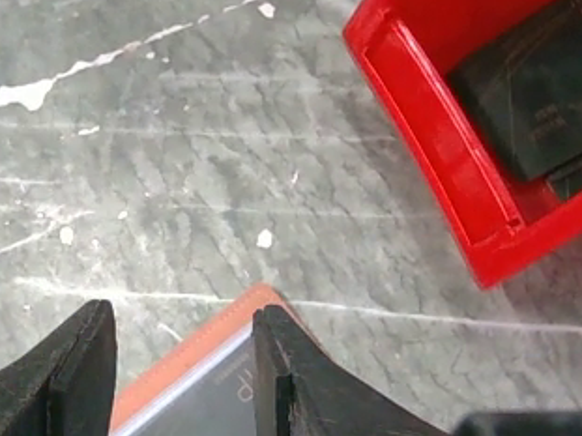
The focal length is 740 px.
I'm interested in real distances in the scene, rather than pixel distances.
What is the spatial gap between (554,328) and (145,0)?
0.242 meters

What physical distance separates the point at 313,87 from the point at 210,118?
49 mm

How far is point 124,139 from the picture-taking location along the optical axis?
34.5 cm

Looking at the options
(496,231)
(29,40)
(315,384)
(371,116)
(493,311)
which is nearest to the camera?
(315,384)

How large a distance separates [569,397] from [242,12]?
219 mm

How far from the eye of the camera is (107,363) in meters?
0.149

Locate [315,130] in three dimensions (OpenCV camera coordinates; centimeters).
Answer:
(1.0, -3.9, 32.9)

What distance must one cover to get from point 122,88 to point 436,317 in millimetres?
182

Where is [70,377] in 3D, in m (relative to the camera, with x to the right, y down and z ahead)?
(-0.033, 0.024, 0.106)

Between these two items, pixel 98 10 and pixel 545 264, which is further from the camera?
pixel 98 10

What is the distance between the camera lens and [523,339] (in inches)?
11.35

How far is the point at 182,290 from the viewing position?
31.8cm

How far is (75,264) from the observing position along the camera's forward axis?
33.1cm

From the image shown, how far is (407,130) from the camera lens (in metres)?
0.286

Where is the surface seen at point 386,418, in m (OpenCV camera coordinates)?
(0.011, 0.023, 0.087)

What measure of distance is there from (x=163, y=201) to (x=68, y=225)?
0.048 m

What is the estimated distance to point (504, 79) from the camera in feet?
1.017

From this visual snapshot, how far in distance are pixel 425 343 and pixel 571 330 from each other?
0.174ft

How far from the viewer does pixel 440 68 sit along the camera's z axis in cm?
31.8

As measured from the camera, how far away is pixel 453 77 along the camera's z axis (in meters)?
0.319

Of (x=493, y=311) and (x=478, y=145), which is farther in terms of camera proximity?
(x=493, y=311)

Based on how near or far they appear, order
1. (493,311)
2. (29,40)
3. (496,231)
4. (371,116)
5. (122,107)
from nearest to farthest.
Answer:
(496,231) → (493,311) → (371,116) → (122,107) → (29,40)

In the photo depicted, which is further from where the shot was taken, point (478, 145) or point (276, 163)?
point (276, 163)
